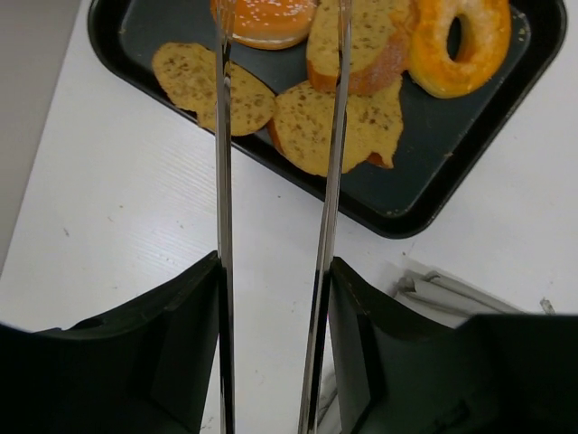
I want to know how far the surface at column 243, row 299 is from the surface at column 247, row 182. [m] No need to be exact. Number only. 0.13
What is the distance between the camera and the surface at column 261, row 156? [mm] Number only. 310
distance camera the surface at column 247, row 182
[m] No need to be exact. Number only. 0.34
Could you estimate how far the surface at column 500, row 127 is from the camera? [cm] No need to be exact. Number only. 30
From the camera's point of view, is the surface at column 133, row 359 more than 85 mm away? no
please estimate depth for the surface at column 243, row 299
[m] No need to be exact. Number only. 0.38
